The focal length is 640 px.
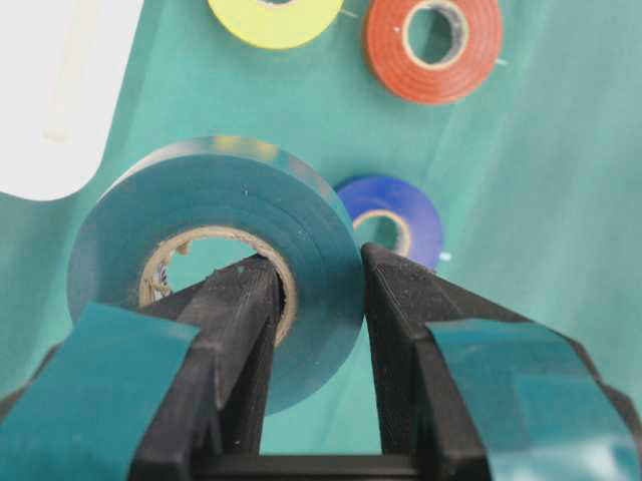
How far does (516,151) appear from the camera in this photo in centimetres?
38.8

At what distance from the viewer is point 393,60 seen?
1.146ft

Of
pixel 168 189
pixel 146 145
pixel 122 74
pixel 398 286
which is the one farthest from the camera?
pixel 146 145

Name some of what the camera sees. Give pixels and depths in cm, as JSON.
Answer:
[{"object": "tape", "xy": [216, 214], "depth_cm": 14.3}]

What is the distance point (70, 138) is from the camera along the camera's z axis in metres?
0.36

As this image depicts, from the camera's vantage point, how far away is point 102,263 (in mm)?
148

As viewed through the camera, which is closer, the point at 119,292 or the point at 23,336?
the point at 119,292

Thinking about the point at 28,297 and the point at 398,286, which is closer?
the point at 398,286

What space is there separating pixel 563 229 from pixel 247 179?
316mm

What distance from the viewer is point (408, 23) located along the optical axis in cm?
34.6

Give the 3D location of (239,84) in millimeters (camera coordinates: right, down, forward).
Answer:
(-40, -86, 360)

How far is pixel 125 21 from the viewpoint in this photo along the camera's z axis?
323mm

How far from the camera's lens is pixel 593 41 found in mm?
380

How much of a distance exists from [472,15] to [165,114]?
0.18m

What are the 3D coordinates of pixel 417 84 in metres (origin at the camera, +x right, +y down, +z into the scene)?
(0.060, -0.084, 0.354)

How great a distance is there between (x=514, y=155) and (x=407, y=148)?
0.07 m

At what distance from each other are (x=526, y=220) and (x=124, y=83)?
0.25m

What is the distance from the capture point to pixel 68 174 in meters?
0.33
